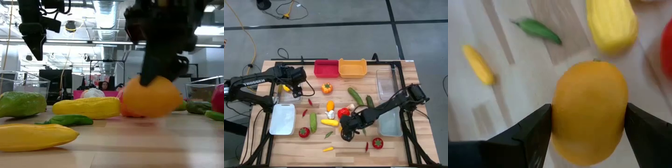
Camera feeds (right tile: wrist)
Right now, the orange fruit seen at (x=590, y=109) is 2.0 cm from the gripper tips.
